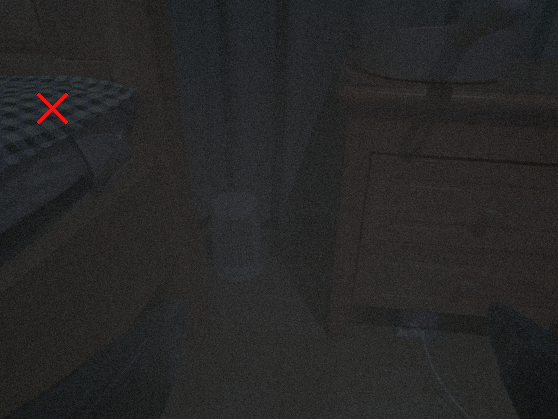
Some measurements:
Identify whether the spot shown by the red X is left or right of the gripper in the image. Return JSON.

{"answer": "left"}

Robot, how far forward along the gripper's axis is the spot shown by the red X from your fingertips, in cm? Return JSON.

{"answer_cm": 30.4}

